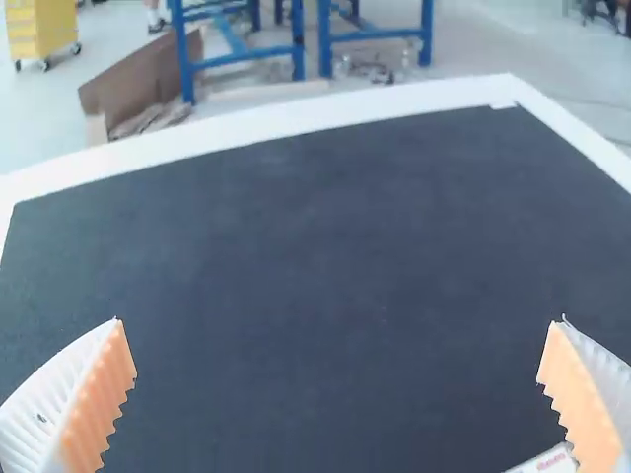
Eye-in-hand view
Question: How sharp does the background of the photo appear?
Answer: The background appears soft and somewhat blurry.

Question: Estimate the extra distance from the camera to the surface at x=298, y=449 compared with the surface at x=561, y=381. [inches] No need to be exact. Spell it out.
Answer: Thirteen inches

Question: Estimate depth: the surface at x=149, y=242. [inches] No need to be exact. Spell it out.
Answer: Twenty-seven inches

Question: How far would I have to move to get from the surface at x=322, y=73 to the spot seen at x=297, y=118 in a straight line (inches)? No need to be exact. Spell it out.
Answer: Eighty-five inches

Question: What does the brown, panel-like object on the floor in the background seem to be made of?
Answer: It seems to be made of cardboard or a similar board.

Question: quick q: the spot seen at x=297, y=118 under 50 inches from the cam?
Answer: Yes

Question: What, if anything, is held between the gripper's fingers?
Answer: Nothing.

